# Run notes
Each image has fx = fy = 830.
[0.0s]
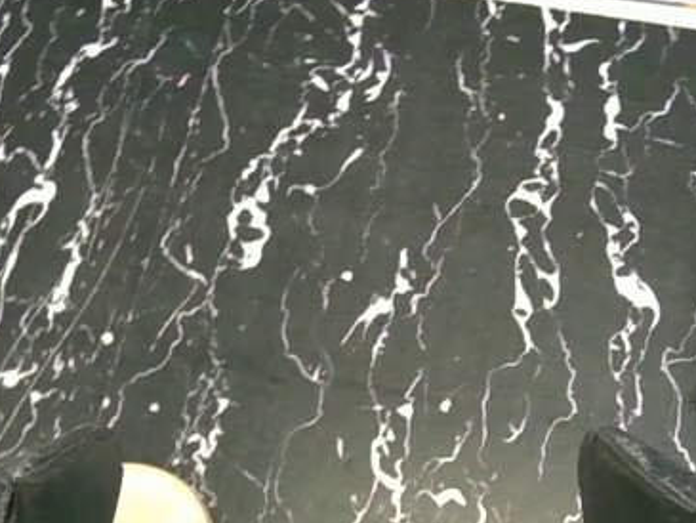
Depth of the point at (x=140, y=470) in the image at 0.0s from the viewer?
0.418 metres
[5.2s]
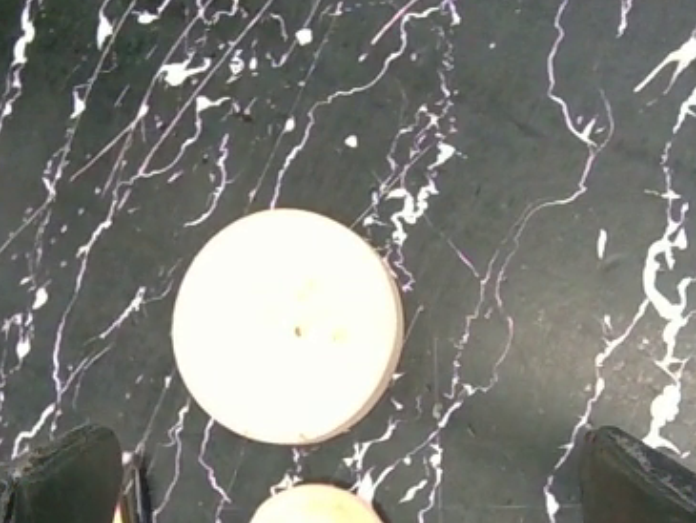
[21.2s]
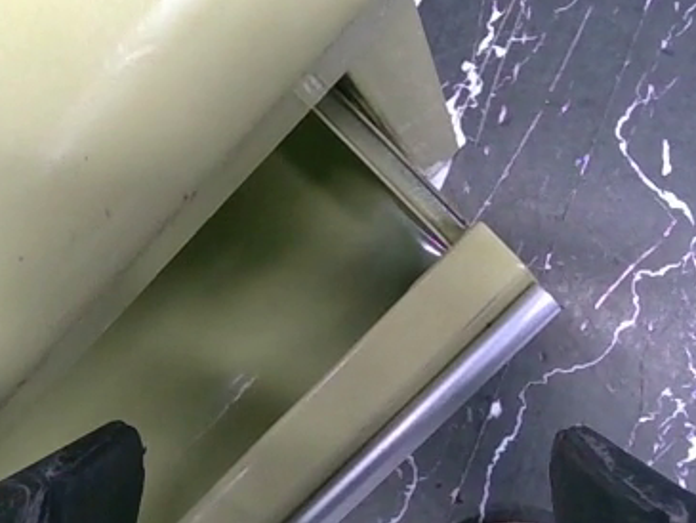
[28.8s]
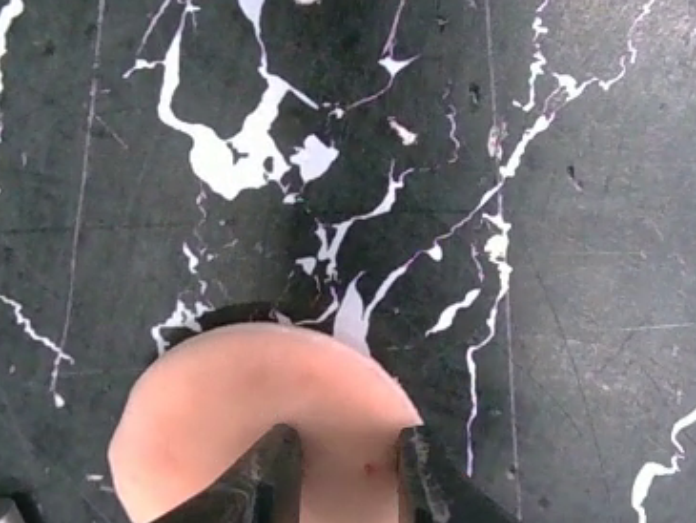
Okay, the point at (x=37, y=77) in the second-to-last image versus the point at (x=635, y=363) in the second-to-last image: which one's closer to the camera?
the point at (x=37, y=77) in the second-to-last image
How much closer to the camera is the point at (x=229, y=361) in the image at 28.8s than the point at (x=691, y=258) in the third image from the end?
0.137 metres
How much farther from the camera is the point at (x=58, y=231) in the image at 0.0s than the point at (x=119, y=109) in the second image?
0.129 metres
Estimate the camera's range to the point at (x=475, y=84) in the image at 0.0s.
0.502 metres
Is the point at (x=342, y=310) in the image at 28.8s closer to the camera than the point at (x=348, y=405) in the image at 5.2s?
yes
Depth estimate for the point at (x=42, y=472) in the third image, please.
0.115 metres
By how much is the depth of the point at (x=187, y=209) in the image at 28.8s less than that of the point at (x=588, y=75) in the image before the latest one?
0.113 metres
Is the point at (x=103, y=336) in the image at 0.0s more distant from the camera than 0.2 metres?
yes
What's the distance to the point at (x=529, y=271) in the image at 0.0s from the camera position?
0.454 metres
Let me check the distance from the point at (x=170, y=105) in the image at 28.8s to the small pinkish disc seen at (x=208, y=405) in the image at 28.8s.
0.052 metres
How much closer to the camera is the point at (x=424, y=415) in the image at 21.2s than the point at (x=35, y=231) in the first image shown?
0.367 metres
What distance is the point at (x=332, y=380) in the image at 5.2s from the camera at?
0.299 metres
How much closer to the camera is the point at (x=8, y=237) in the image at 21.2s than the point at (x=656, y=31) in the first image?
0.408 metres
